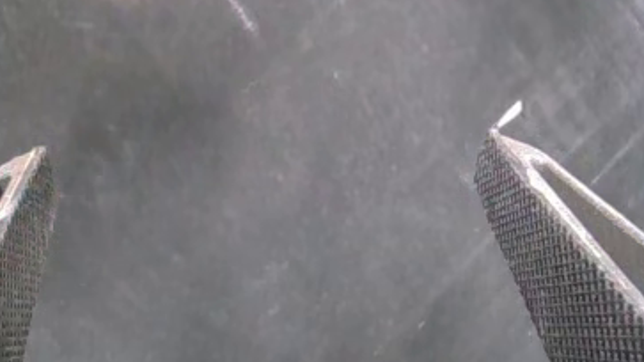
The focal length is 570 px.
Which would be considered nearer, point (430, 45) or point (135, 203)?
point (135, 203)

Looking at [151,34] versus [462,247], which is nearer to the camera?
[151,34]

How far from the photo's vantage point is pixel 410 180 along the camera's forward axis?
0.30 m

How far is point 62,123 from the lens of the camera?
227 millimetres

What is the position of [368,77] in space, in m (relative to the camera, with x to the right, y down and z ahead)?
(0.022, -0.053, 0.301)

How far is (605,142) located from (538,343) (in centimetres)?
13.0

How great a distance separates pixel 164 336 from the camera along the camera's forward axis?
0.23 m

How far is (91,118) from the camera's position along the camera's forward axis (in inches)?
9.18

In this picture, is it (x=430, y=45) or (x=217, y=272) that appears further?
(x=430, y=45)

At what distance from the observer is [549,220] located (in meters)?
0.10

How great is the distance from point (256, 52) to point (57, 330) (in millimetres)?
154

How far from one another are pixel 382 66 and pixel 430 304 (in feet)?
0.40

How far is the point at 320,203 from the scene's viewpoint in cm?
27.6

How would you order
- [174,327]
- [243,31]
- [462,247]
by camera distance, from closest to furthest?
1. [174,327]
2. [243,31]
3. [462,247]

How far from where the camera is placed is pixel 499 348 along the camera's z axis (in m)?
0.31

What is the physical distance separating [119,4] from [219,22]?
0.05 metres

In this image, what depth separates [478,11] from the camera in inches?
13.52

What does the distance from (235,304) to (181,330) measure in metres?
0.03

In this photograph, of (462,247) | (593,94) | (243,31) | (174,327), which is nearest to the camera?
(174,327)

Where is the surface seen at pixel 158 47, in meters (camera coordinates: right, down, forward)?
(-0.074, -0.061, 0.252)

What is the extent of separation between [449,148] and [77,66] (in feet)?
0.63

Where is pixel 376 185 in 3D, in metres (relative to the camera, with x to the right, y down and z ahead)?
(0.026, 0.002, 0.292)

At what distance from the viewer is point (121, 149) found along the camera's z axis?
237 millimetres
